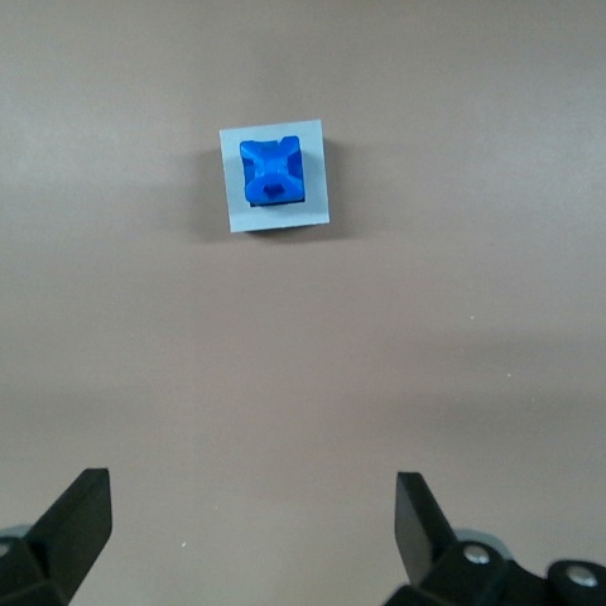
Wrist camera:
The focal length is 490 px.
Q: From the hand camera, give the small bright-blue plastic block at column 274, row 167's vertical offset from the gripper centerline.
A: 133 mm up
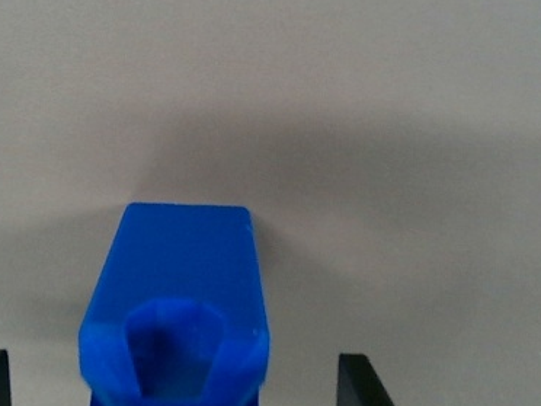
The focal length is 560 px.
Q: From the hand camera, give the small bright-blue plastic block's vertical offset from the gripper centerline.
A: 10 mm up
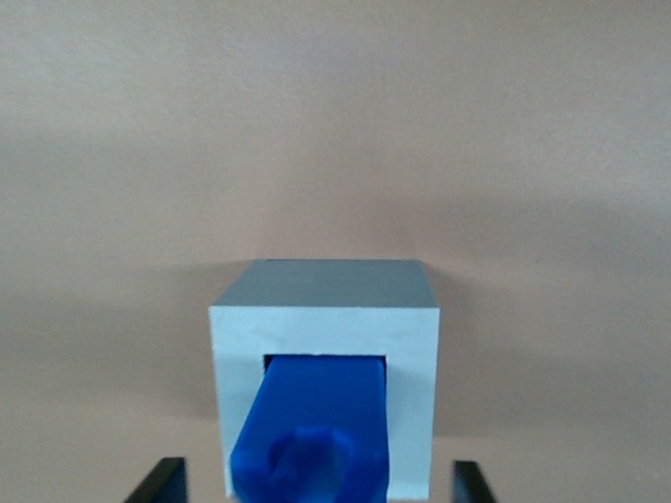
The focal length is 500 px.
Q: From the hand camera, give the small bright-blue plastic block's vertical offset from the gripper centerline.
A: 4 mm up
